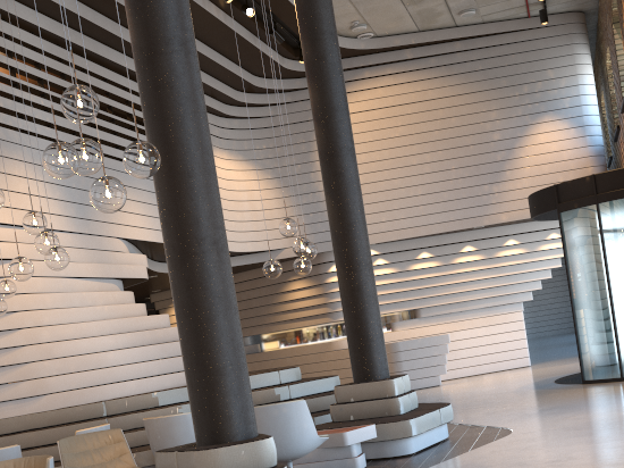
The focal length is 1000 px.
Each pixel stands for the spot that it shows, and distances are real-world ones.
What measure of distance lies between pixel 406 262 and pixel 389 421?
9704 mm

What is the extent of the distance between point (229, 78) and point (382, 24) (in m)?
2.71

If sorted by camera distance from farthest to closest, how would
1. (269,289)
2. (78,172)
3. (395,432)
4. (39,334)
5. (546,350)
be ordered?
1. (546,350)
2. (269,289)
3. (39,334)
4. (395,432)
5. (78,172)

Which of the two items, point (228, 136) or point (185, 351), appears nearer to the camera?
point (185, 351)

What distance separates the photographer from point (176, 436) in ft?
28.1

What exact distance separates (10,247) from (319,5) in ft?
13.0

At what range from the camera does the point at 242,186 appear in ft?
58.7

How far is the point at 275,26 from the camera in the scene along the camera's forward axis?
1581cm

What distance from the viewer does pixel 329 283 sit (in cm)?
1855

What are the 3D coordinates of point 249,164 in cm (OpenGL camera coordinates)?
(-112, 121, -1808)

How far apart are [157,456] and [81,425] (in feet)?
15.8

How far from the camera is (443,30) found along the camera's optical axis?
18.0 meters

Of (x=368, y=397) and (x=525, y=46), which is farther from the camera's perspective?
(x=525, y=46)

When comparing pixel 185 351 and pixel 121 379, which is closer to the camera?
pixel 185 351

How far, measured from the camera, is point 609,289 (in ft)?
44.1

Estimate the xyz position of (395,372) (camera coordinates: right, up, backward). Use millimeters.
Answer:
(1502, -2470, -17877)

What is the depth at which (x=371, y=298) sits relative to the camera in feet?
33.0

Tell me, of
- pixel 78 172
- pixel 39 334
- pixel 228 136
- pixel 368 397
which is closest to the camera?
pixel 78 172

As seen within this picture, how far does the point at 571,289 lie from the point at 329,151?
17.3 feet

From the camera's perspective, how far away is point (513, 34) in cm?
1826

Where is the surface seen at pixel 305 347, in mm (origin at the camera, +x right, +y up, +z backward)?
(-120, -2180, -19299)

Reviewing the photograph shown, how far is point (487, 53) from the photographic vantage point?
18268 mm

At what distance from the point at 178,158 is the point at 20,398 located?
5.37 meters
